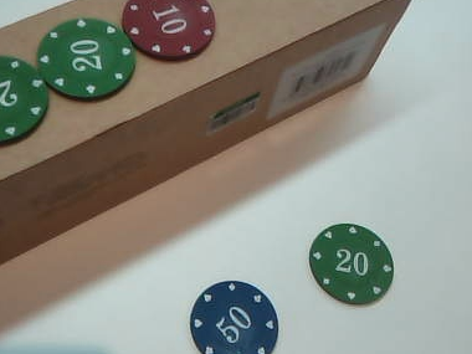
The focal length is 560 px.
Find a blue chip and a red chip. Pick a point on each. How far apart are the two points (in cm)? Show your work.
Blue chip: at (235, 318), depth ≈ 25.0 cm
Red chip: at (169, 20), depth ≈ 23.3 cm
Difference across the image ≈ 13.1 cm
Depth difference = 25.0 − 23.3 = 1.7 cm
Distance = √(difference across the image² + depth difference²) = √(13.1² + 1.7²) = 13.2 cm
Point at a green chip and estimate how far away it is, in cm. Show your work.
Pixel: (350, 261)
Edge pixels: (311, 263), (393, 263)
Size in pixels = 393 − 311 = 82 px
Physical size ≈ 3.9 cm
Depth = focal length × physical size ÷ size in pixels = 560 × 3.9 ÷ 82 = 26.6 cm
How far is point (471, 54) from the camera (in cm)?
32.5
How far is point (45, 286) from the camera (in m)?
0.253
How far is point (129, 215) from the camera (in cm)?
27.0
